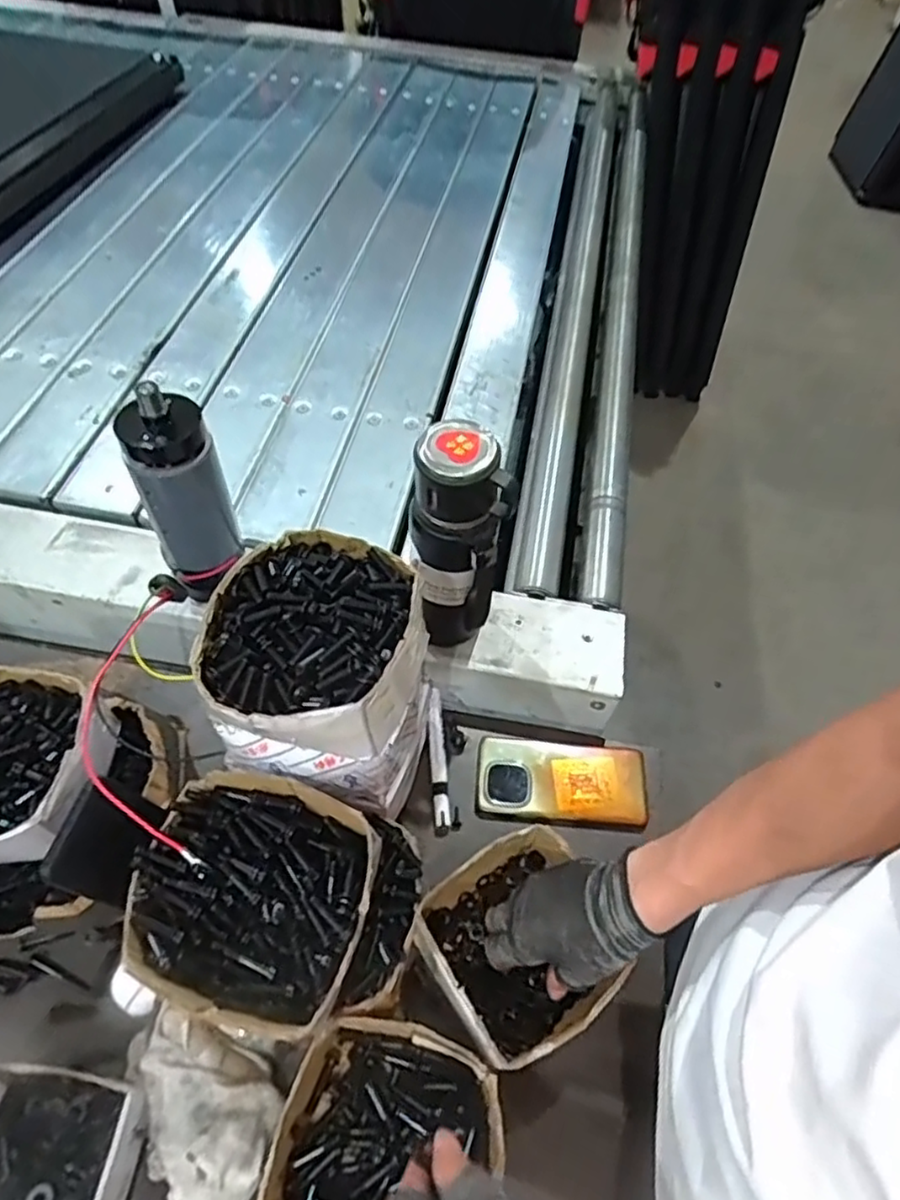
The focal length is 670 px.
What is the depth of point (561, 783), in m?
0.66
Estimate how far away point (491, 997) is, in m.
0.51
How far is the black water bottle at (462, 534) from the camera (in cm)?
58.3
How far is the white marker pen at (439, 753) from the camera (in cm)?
66.5
